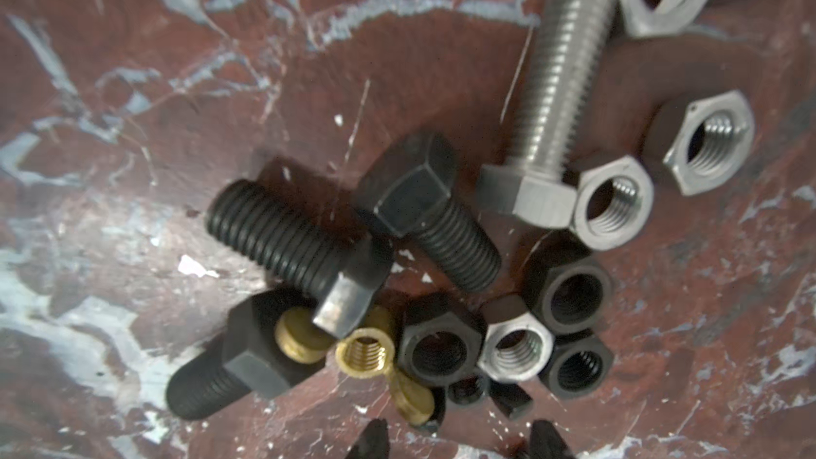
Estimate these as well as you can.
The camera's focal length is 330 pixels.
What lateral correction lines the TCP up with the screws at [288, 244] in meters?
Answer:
0.037 to the left
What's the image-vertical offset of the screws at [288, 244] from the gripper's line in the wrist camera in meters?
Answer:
0.054 up
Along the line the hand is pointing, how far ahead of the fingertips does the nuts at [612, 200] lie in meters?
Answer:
0.030
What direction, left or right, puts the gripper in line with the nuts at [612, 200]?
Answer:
right
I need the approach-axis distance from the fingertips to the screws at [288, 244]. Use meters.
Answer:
0.006
